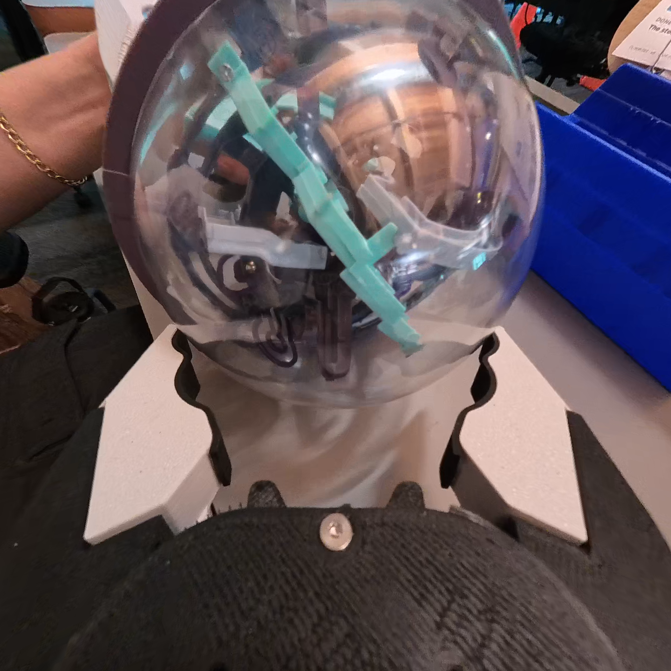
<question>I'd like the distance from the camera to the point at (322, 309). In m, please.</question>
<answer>0.076 m</answer>
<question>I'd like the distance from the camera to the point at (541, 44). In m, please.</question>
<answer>1.696 m</answer>
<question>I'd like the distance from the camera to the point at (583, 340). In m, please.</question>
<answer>0.231 m</answer>
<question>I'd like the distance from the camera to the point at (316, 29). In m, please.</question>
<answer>0.062 m</answer>
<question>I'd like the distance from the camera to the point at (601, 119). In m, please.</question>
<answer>0.320 m</answer>
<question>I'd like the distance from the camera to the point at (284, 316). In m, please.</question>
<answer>0.080 m</answer>
